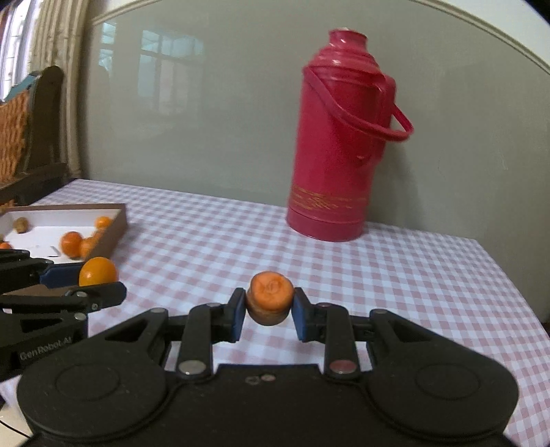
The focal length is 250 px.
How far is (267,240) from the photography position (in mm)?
423

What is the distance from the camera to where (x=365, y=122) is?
0.974ft

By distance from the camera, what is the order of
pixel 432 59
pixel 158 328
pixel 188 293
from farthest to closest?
pixel 432 59
pixel 188 293
pixel 158 328

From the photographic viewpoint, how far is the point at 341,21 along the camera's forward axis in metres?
0.388

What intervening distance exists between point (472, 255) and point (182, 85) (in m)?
0.770

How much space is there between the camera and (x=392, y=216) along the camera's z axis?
0.540 metres

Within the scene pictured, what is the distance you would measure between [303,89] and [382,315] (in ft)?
1.345

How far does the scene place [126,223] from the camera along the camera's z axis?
0.407m

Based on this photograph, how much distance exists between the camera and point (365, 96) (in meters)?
0.332

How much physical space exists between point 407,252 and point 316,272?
0.198 metres

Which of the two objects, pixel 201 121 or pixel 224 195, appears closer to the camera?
pixel 201 121

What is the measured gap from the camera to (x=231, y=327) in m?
0.095

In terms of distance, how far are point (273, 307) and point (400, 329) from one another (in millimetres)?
66

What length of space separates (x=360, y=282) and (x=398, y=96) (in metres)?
0.394

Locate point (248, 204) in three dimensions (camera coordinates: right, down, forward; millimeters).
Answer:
(-44, -62, 555)

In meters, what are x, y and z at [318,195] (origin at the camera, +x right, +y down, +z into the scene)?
(0.081, -0.063, 0.415)

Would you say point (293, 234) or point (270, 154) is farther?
point (270, 154)

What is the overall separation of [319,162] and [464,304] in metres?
0.321

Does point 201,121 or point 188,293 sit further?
point 201,121

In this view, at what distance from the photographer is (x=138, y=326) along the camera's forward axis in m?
0.080

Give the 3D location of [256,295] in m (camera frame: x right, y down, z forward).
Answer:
(-0.006, 0.033, 0.131)

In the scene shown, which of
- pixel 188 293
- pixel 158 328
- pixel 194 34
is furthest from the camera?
pixel 194 34

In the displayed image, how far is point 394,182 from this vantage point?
50.9 centimetres
